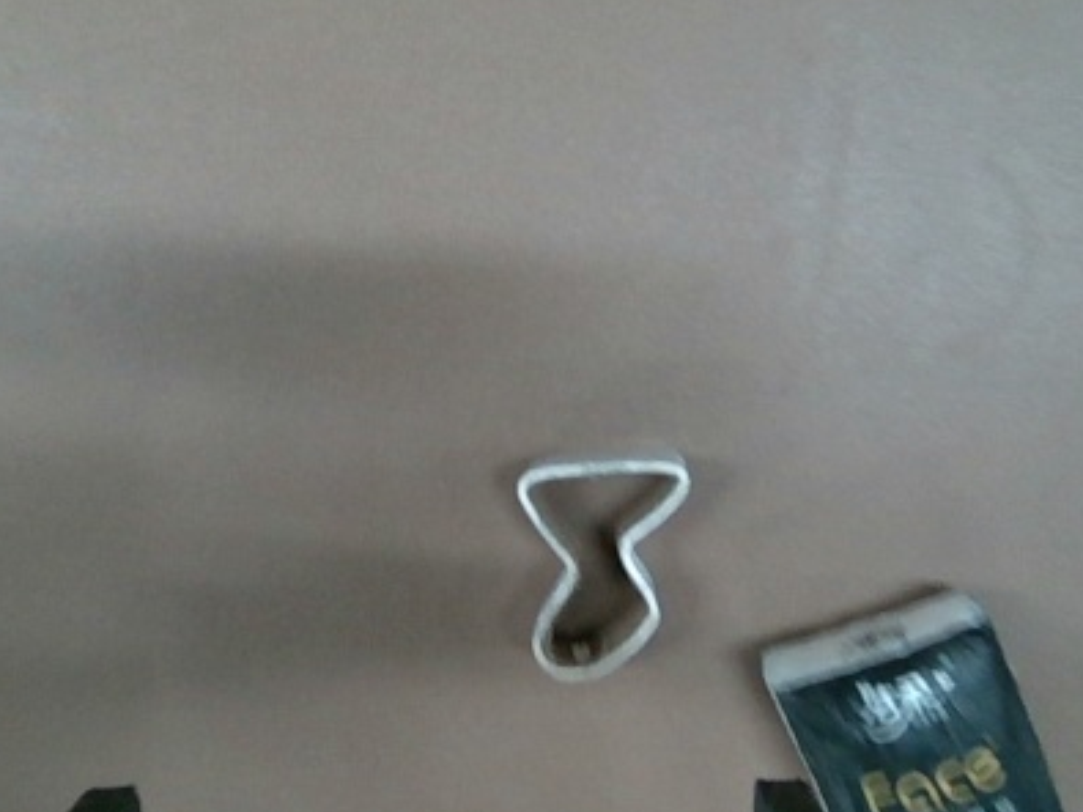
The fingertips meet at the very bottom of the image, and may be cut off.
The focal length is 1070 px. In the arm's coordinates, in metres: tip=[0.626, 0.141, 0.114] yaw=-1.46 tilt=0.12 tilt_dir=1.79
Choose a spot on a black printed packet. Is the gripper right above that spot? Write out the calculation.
Black printed packet: pixel (900, 703)
Going straight down, the gripper lands at: (523, 596)
Error right in the picture: about 0.088 m
Error up in the picture: about -0.016 m
Picture right, in the arm's axes = (cos(yaw), sin(yaw)) = (cos(-1.46), sin(-1.46)) = (0.111, -0.994)
Picture up, in the arm's axes = (-sin(yaw), cos(yaw)) = (0.994, 0.111)
Move = error right * picture right + error up * picture up = 0.088 * (0.111, -0.994) + (-0.016) * (0.994, 0.111) = (-0.006, -0.089) m
New position = tip + move = (0.626, 0.141) + (-0.006, -0.089) = (0.620, 0.052) m
Distance to move = sqrt((-0.006)^2 + (-0.089)^2) = 0.089 m
Lined up (within 0.02 m)? 0.089 >= 0.02, so no
